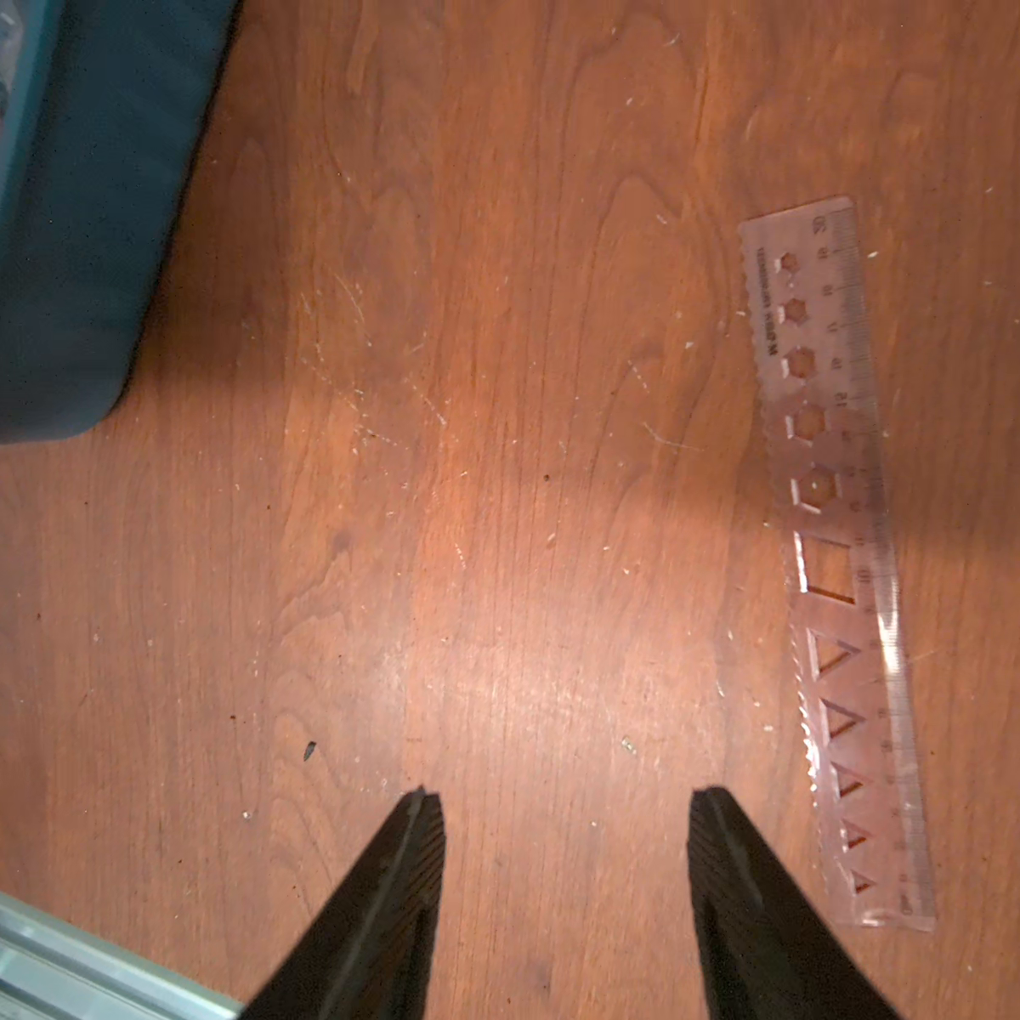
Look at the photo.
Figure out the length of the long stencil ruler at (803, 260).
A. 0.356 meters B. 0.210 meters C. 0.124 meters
B

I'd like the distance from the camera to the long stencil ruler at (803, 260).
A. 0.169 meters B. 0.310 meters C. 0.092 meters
A

